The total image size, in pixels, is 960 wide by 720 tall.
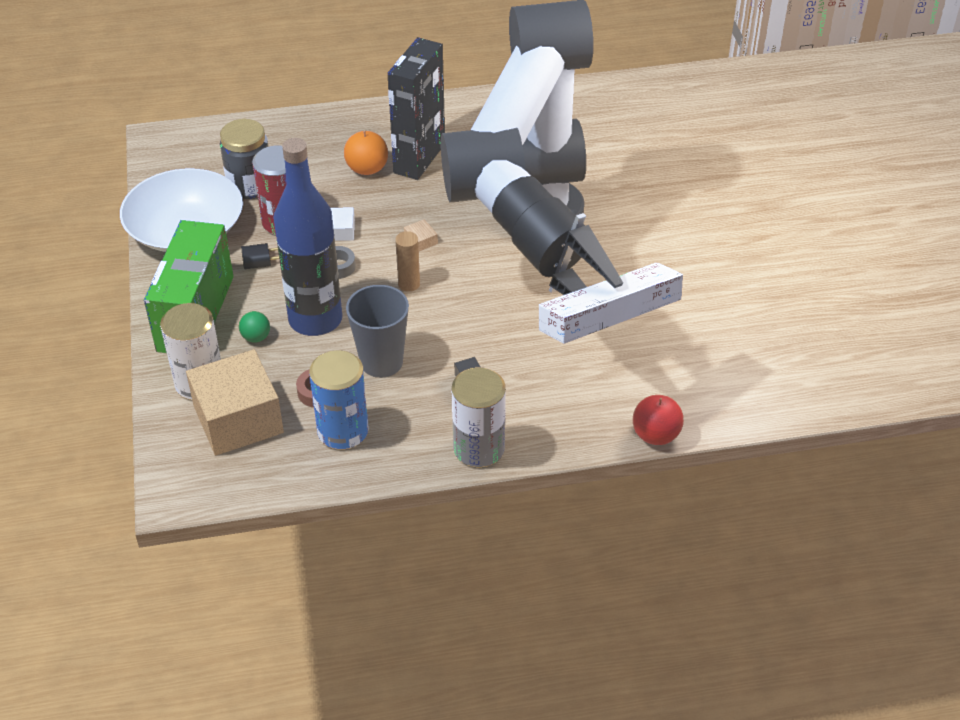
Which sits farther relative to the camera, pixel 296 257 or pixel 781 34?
pixel 781 34

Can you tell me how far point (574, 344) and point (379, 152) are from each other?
0.458m

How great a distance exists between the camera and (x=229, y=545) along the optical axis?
2575mm

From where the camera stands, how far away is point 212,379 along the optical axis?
1841 millimetres

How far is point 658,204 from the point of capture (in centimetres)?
217.7

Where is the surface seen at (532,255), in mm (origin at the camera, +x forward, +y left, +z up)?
(1782, -65, 129)

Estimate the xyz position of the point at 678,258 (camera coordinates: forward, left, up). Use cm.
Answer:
(209.4, -28.8, 14.7)

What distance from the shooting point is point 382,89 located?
11.493 feet

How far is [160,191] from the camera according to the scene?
216.3 cm

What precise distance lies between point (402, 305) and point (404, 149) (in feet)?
1.227

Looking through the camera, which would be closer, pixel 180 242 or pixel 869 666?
pixel 180 242

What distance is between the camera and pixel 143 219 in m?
2.136

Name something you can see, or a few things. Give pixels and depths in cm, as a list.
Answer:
- can [339,399]: 177.5 cm

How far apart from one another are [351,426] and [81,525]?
3.243 ft

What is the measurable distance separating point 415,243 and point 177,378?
0.372m

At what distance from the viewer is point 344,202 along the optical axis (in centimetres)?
218.2

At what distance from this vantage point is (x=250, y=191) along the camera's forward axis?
217.1cm
